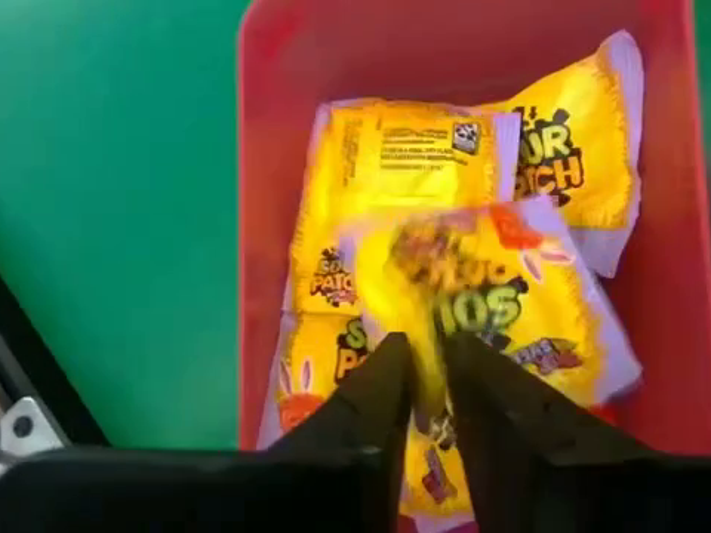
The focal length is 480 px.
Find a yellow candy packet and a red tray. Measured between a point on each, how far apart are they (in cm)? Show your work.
Yellow candy packet: pixel (578, 108), depth: about 15.1 cm
Red tray: pixel (440, 51), depth: about 16.5 cm
Offset in the image plane: about 4.8 cm
Depth offset = 16.5 - 15.1 = 1.4 cm
Total distance = sqrt(offset in the image plane^2 + depth offset^2) = sqrt(4.8^2 + 1.4^2) = 5.0 cm
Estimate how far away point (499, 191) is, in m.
0.156
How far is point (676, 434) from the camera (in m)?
0.128
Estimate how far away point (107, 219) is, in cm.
23.6
